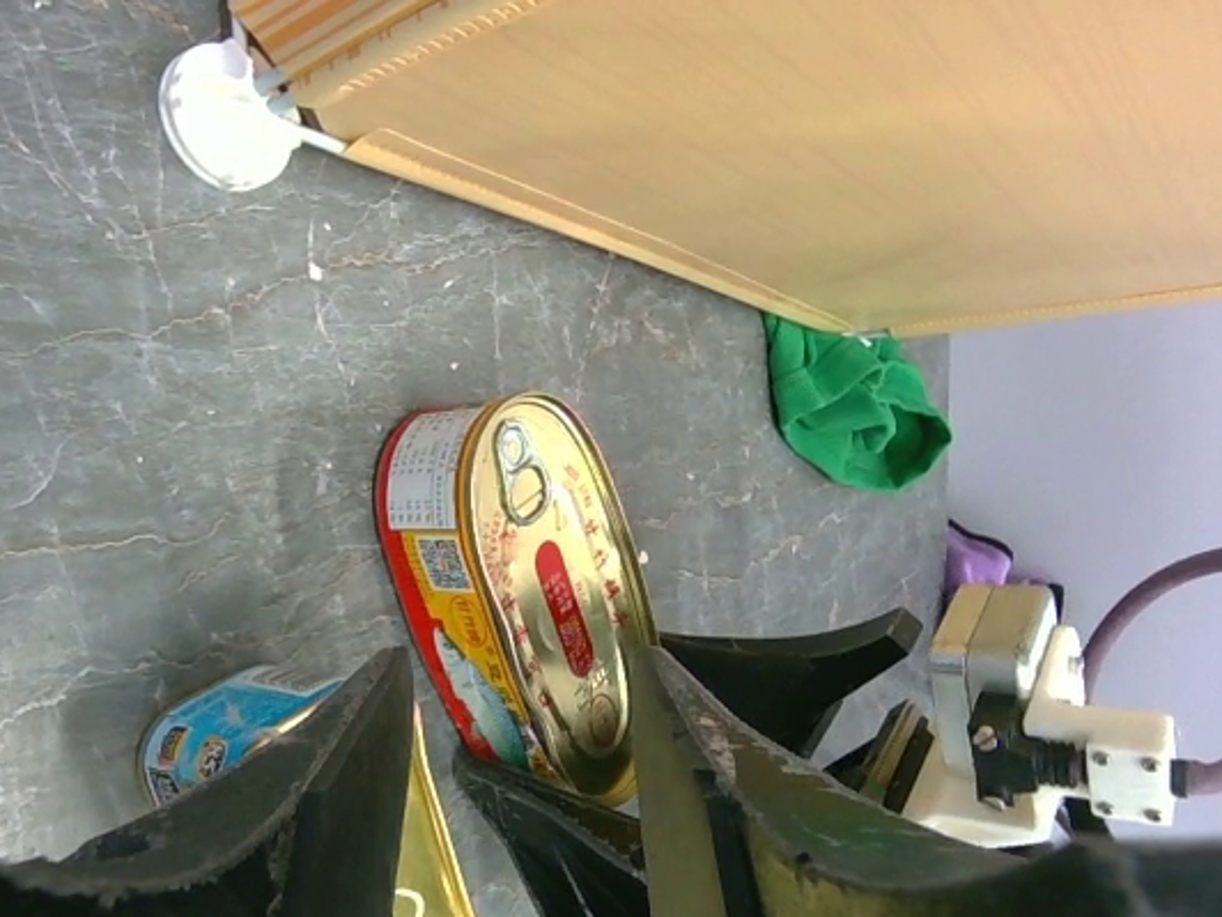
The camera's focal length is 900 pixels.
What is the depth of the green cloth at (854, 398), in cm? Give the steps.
Physical size ≈ 8.8 cm
Edges: (839, 482), (865, 339)
Apparent size = sqrt((865 - 839)^2 + (482 - 339)^2) = 145 px
Depth = focal length * physical size / apparent size = 900 * 8.8 / 145 = 54.6 cm
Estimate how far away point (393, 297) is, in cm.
28.6
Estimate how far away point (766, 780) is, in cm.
9.0
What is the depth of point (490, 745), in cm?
29.5
